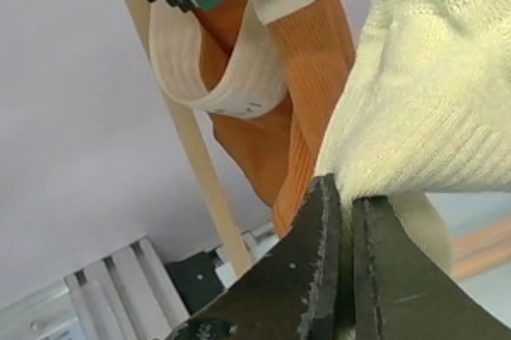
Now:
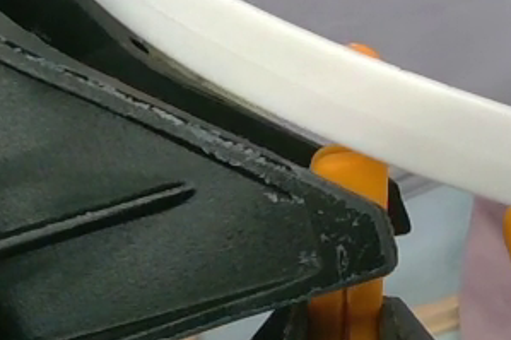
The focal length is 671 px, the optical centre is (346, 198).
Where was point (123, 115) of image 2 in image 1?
moved
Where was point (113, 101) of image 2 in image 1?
moved
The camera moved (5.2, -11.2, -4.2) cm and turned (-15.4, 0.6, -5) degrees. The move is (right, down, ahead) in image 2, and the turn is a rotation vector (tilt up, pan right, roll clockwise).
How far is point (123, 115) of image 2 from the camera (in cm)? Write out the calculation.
Match in image 1: it moved, so can't triangulate
Depth ≈ 10.6 cm
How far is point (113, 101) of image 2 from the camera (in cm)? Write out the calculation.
Match in image 1: it moved, so can't triangulate
Depth ≈ 10.5 cm
